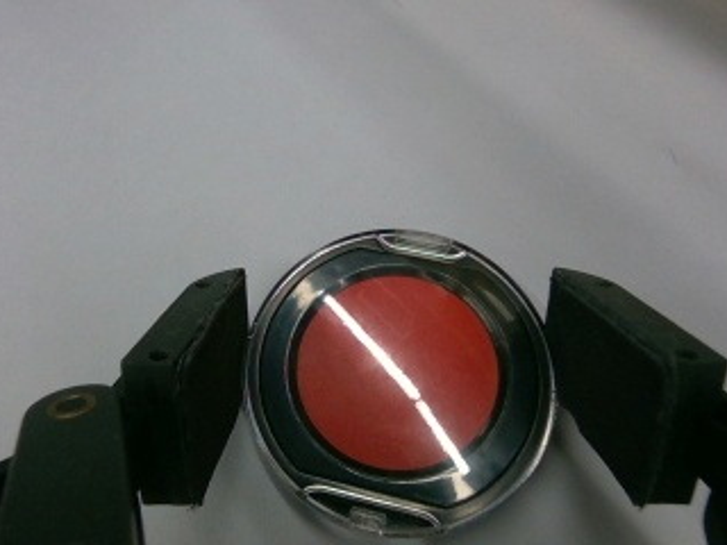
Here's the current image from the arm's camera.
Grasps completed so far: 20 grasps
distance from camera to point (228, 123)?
133 mm from the camera.
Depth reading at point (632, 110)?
135 mm, roughly.
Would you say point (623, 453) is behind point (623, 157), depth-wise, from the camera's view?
no
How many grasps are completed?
20 grasps have been completed so far.
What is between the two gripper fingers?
a compact with a red center
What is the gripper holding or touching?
Its fingers are closed around the sides of a round compact with a red center.
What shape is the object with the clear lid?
It is round, like a flat disc.
